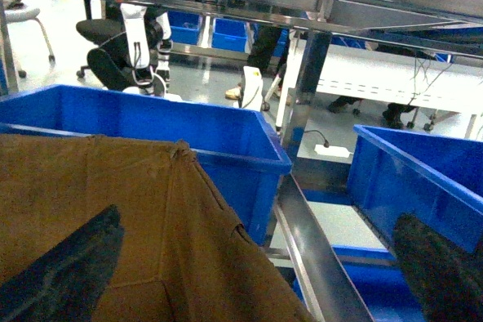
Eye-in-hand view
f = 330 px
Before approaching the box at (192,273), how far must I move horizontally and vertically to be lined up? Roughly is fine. left: 44 millimetres, down: 184 millimetres
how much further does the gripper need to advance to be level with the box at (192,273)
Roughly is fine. 123 millimetres
